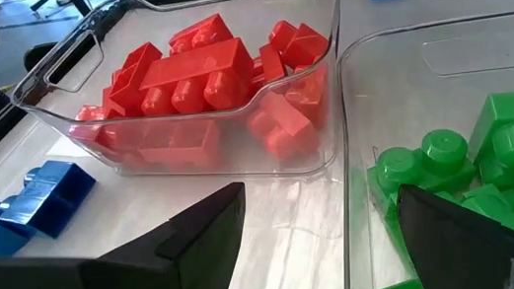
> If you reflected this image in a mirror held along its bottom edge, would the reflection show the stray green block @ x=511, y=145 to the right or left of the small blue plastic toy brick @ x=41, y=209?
right
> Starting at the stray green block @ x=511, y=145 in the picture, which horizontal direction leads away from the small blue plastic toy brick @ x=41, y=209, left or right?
right
